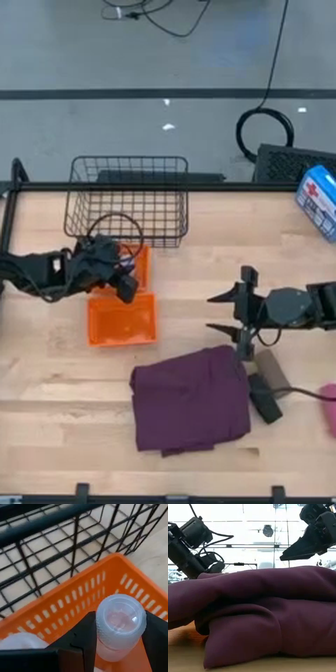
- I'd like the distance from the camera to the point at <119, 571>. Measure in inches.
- 5.7 inches
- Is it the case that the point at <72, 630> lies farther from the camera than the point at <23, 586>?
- No
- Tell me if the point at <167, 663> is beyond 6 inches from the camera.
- No
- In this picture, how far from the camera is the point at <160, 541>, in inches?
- 9.2 inches
